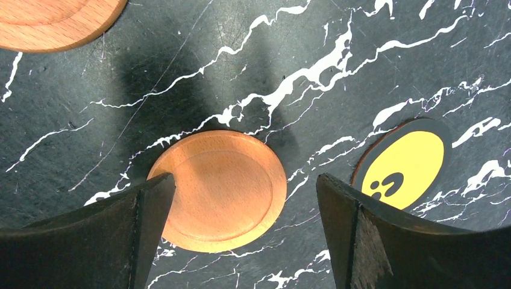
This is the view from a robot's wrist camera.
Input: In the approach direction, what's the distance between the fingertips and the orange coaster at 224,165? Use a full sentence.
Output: Moving straight along its axis, the tool tip reaches the level of the orange coaster at 224,165 after 0.8 centimeters.
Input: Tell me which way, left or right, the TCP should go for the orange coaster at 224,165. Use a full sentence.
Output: Aligning the TCP with the orange coaster at 224,165 requires a shift to the left.
